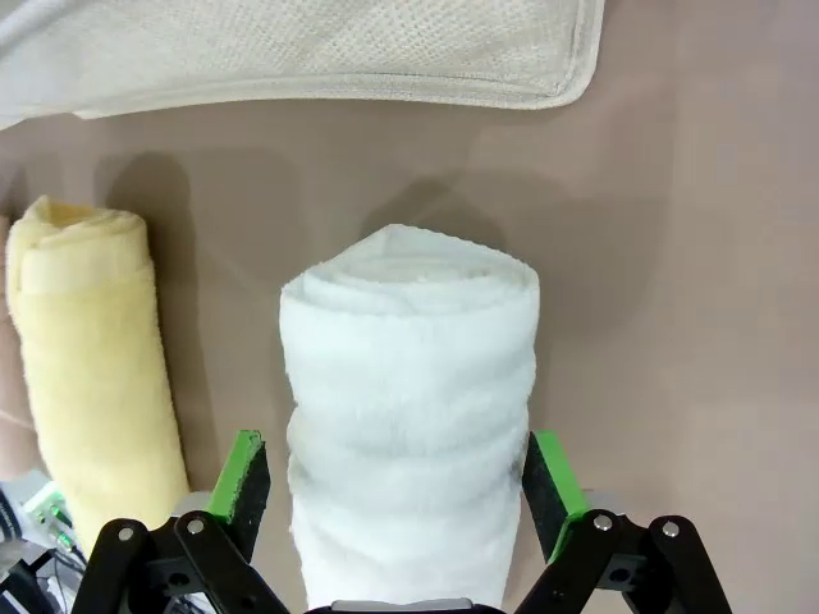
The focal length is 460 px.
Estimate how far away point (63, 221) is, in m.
0.170
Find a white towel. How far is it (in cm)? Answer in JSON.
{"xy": [410, 398], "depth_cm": 11.8}
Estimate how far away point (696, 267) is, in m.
0.150
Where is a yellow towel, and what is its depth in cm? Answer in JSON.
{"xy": [95, 358], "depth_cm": 17.2}
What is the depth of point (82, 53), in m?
0.089
